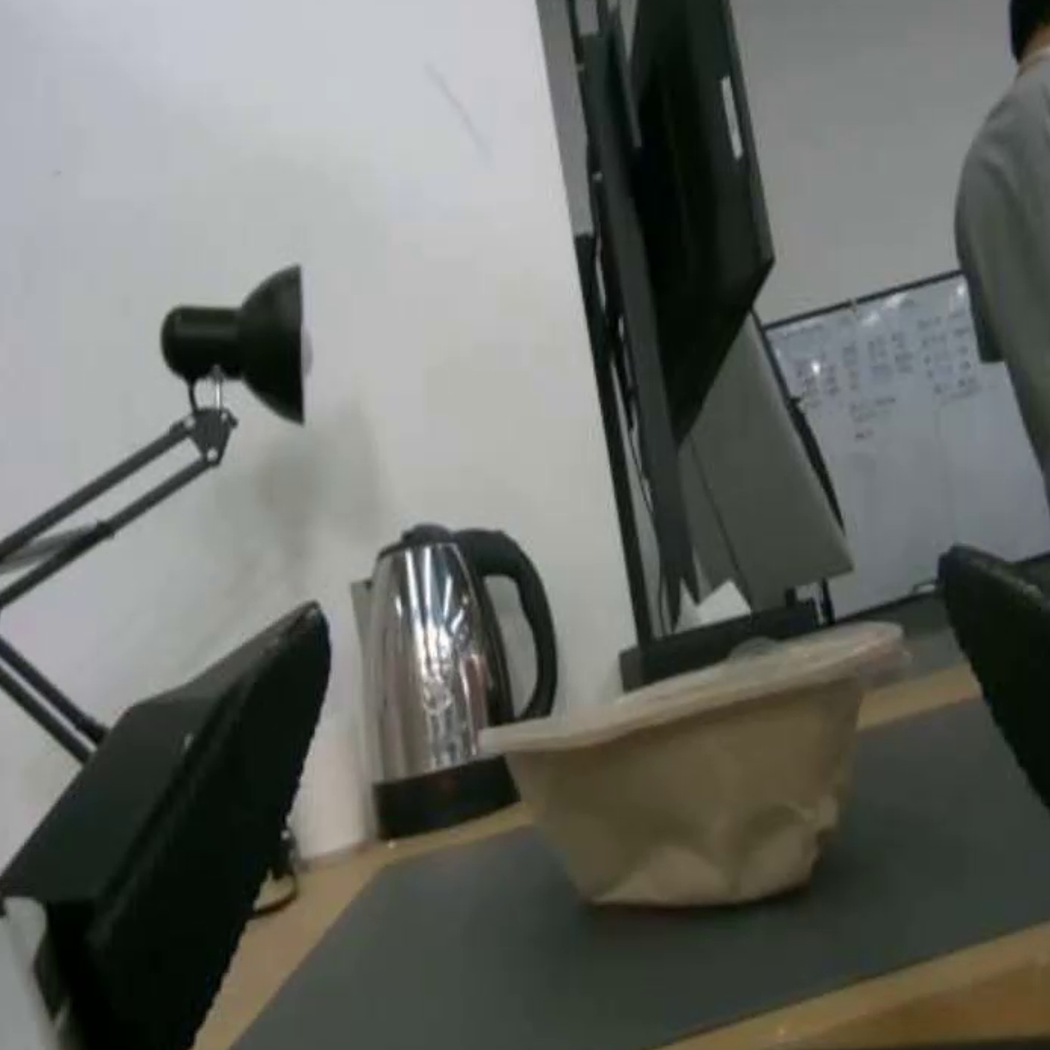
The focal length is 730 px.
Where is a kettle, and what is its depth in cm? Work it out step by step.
Location: (456, 677)
Edges: (366, 683), (557, 676)
Size in the image = sqrt((557 - 366)**2 + (683 - 676)**2) = 191 px
Physical size ~ 20.1 cm
Distance from the camera = focal length * physical size / size in the image = 730 * 20.1 / 191 = 76.8 cm
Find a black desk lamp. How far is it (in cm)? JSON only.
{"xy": [229, 336], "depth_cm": 69.8}
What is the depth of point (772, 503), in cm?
192.4
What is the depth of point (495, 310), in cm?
92.1
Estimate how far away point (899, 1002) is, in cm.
19.4
